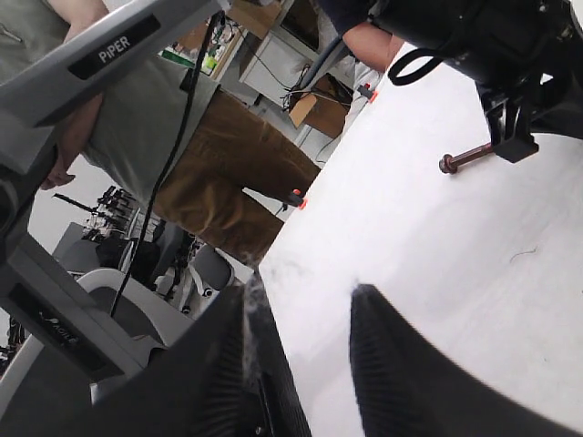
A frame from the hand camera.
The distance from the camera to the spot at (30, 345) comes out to 26.0 inches.
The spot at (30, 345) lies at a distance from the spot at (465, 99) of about 26.5 inches.
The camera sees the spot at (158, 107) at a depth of 33.5 inches.
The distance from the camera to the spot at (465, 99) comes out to 17.5 inches.
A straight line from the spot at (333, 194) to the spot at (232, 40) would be 71.6 inches long.
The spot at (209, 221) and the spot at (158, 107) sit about 9.7 inches from each other.
